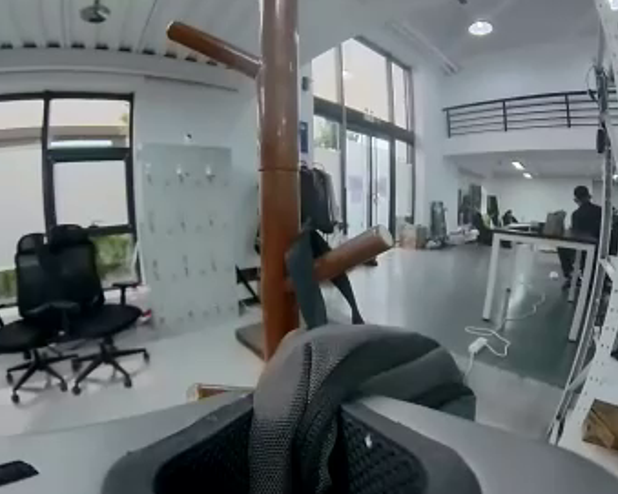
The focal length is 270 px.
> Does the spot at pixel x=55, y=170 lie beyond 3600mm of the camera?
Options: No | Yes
No
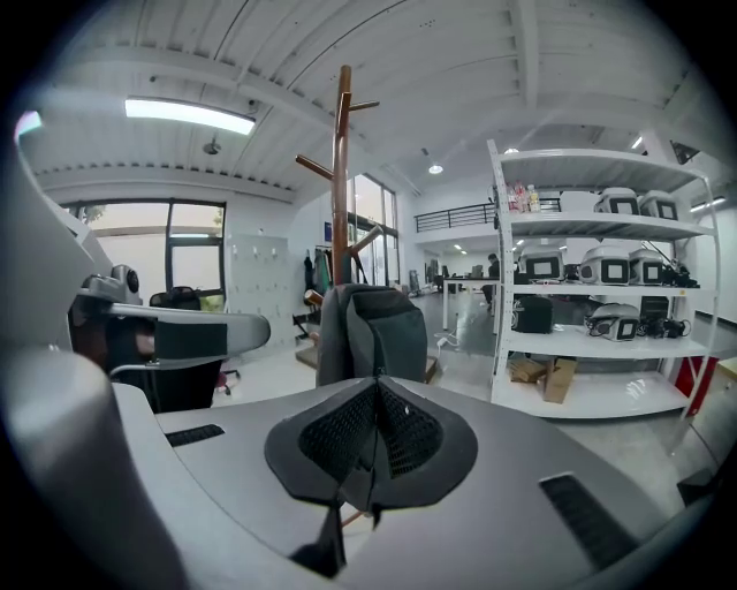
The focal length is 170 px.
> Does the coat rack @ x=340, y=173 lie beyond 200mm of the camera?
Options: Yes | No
Yes
